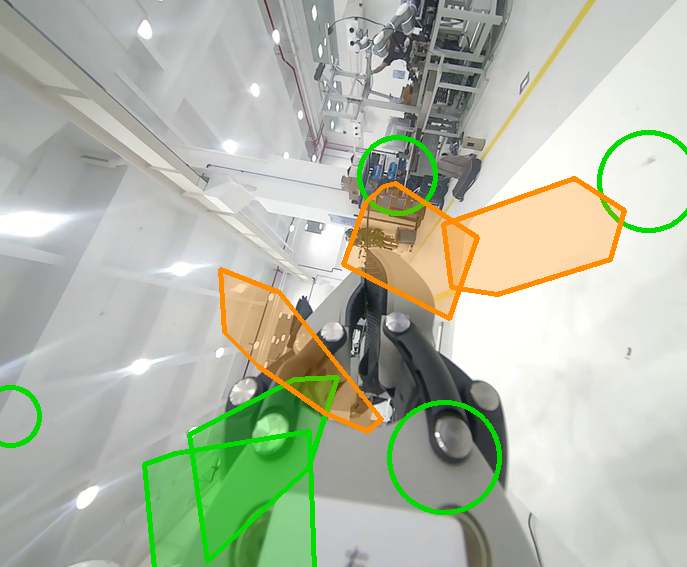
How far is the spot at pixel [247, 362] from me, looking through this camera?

7.33 m

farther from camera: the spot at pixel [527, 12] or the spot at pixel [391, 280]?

the spot at pixel [527, 12]

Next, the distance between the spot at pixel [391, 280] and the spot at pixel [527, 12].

3.55 m

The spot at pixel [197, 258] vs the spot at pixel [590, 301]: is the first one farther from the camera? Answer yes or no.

yes

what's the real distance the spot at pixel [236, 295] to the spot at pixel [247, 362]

2.19 m

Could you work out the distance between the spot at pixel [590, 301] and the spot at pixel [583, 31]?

2.12 m

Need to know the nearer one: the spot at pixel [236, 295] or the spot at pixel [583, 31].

the spot at pixel [583, 31]

